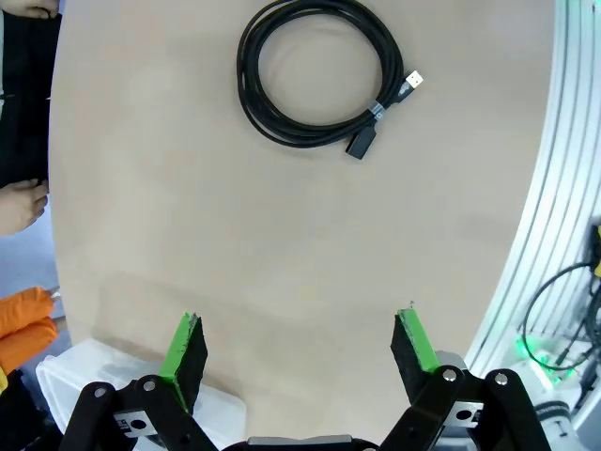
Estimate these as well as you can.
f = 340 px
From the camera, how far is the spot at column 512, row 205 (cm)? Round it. 30
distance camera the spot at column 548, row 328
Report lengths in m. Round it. 0.49
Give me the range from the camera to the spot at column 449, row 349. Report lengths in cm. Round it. 37
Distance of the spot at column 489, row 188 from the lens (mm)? 304
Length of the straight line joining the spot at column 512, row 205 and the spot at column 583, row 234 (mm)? 287
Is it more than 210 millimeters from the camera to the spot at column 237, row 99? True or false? true
